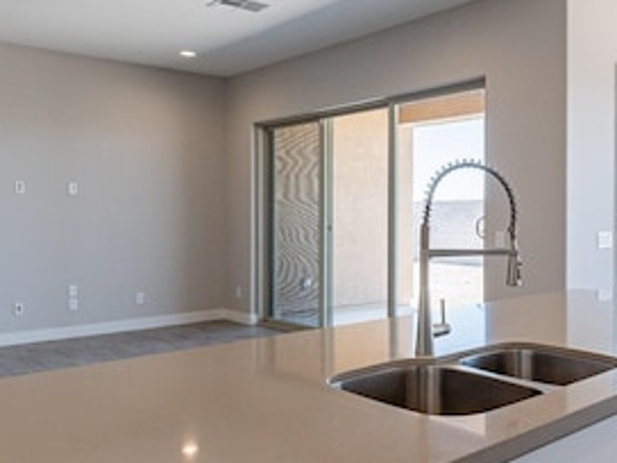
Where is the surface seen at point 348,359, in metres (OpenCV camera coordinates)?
(0.11, 0.33, 1.66)

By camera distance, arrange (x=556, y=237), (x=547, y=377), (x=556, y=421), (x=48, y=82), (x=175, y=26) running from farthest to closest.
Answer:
(x=48, y=82) → (x=175, y=26) → (x=556, y=237) → (x=547, y=377) → (x=556, y=421)

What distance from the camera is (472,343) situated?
5.90ft

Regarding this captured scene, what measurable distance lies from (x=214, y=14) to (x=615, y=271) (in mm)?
3774

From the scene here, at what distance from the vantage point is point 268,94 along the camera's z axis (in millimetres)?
7193

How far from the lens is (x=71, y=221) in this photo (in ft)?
22.9

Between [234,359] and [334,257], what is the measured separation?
537 centimetres

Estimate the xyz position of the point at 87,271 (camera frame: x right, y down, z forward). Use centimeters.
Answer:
(-219, 41, 707)

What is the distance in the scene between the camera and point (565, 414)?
1151 millimetres

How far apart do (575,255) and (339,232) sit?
3.49 metres

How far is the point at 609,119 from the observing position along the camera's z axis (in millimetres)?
4357

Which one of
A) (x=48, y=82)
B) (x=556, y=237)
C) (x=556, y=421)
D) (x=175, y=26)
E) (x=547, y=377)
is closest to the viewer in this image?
(x=556, y=421)

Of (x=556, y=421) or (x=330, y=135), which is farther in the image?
(x=330, y=135)

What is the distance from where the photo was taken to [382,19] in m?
5.32

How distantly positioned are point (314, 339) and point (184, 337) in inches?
200

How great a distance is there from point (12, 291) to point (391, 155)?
3.86 m

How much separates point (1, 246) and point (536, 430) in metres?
6.40

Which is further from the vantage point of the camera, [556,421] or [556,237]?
[556,237]

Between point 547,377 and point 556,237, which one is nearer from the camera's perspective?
point 547,377

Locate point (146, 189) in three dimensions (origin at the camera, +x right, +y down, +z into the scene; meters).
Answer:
(-1.70, -0.46, 7.42)

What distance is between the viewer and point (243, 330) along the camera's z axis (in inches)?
278

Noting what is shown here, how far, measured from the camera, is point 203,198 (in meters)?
7.81

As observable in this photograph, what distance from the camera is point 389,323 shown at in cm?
216
